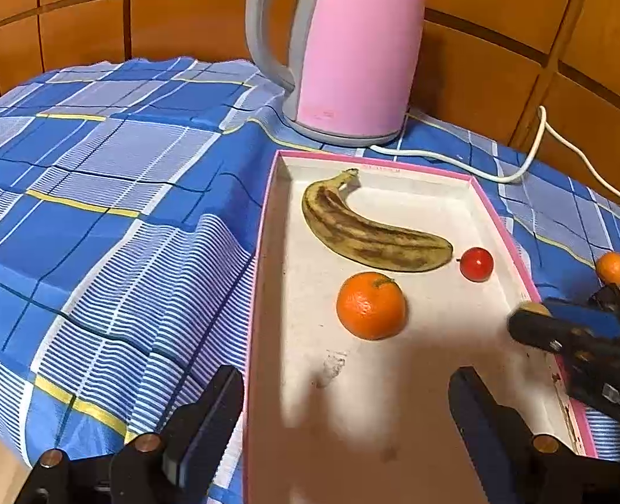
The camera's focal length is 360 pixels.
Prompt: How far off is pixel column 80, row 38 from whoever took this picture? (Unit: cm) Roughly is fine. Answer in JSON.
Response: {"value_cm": 59}

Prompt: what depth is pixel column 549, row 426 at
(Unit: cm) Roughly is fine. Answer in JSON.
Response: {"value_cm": 17}

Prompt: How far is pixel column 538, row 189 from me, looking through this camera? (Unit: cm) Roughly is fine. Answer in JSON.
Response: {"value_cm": 39}

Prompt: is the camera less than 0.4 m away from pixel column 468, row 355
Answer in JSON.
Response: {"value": true}

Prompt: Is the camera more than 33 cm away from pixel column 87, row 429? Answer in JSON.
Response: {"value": false}

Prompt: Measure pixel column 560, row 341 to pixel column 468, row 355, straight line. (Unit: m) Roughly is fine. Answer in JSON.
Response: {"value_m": 0.08}

